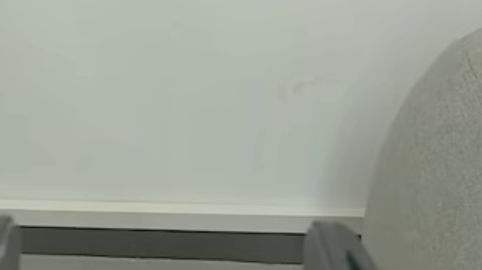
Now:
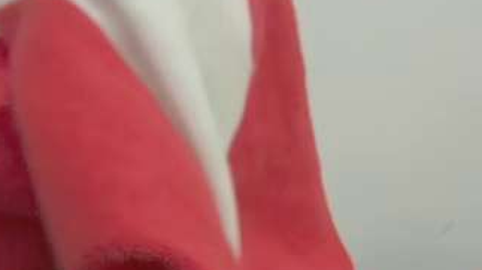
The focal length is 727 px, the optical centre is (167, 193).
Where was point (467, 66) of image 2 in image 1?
out of view
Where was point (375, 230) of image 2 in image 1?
out of view
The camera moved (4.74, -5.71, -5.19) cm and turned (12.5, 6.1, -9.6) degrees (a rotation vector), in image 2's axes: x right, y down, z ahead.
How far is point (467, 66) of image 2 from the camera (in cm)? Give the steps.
Same point in image 1: out of view, so can't triangulate
Depth by eye ≈ 58.5 cm
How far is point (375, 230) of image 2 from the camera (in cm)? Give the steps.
Same point in image 1: out of view, so can't triangulate
Depth by eye ≈ 64.8 cm
